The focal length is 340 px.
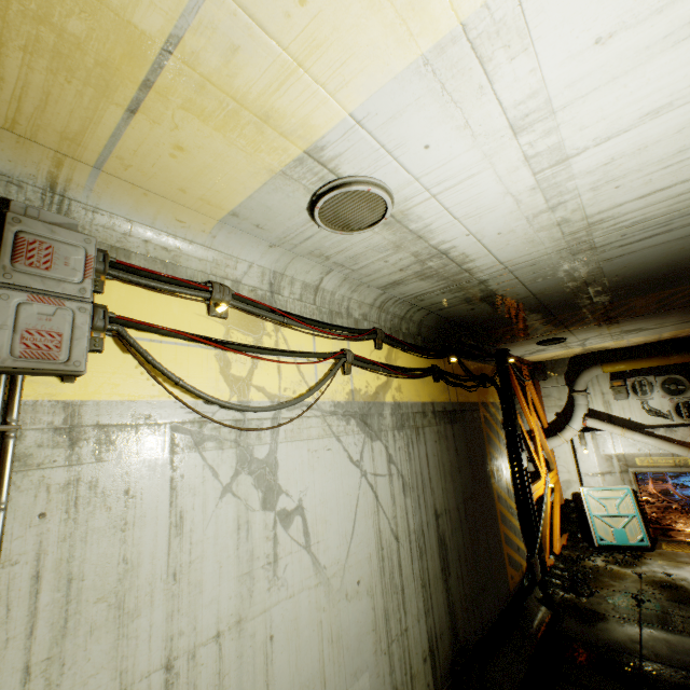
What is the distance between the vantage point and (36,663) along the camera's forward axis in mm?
2207

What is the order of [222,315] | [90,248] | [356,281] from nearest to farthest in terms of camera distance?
[90,248], [222,315], [356,281]

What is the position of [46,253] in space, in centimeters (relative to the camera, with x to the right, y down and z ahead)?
(-220, -67, 255)

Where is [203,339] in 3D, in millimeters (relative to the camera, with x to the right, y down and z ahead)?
(-1402, -59, 3412)

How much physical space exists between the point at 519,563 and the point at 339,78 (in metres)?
10.9

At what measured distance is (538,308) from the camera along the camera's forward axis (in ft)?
24.6

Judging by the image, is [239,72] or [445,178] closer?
[239,72]

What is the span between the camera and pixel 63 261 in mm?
2615

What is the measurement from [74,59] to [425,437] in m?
6.52

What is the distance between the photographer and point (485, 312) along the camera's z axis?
24.3 feet

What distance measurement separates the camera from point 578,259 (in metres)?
5.16

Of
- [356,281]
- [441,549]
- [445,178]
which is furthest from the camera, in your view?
[441,549]

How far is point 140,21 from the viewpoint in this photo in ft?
5.94

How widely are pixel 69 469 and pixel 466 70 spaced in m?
3.89

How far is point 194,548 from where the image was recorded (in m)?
3.07

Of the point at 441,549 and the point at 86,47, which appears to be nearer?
the point at 86,47

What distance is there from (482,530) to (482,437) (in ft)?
7.13

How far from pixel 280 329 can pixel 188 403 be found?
150 centimetres

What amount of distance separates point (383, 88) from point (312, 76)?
1.56 feet

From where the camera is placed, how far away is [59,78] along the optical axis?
2053 mm

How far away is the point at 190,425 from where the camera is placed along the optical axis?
3.27 meters

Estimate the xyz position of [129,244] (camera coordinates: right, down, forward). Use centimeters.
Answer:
(-199, -93, 319)

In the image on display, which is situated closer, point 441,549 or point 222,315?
point 222,315
